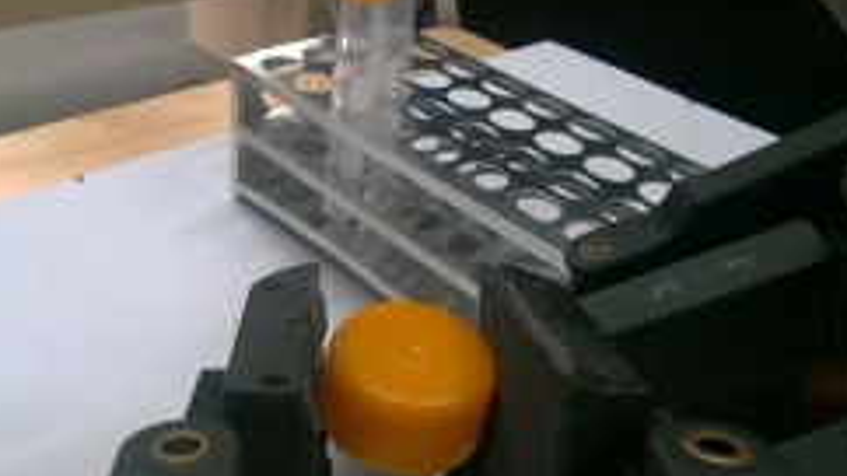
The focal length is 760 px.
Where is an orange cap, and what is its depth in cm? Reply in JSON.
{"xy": [411, 376], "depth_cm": 9.1}
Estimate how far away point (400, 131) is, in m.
0.297
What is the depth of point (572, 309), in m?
0.090
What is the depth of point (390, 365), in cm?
9.2
